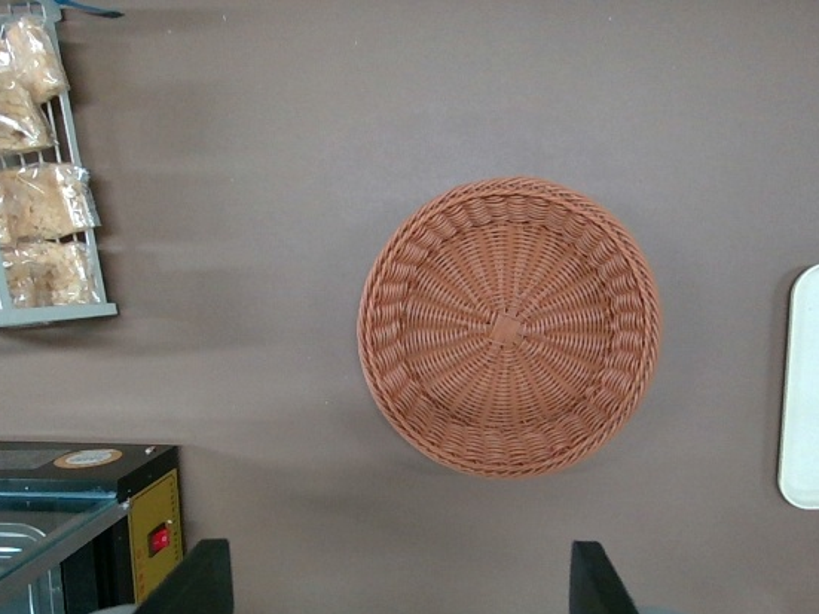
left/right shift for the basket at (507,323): Right by 76mm.
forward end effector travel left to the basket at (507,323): 443mm.
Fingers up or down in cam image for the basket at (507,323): Up.
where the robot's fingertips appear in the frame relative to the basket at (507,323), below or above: Below.
